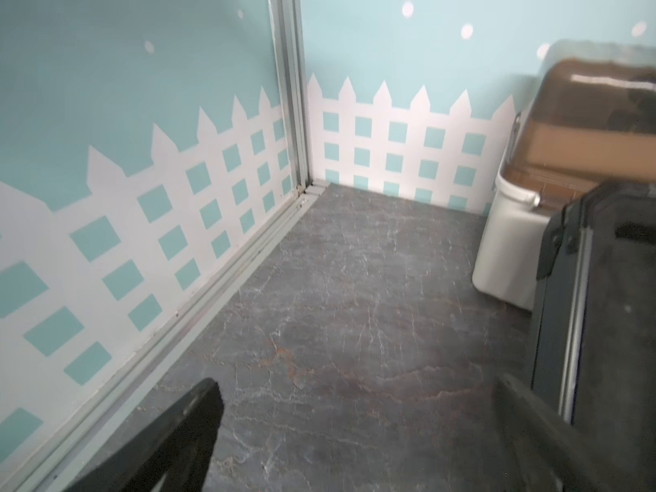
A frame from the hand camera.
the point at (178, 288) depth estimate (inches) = 14.1
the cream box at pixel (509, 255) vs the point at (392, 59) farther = point at (392, 59)
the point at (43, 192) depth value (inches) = 8.9
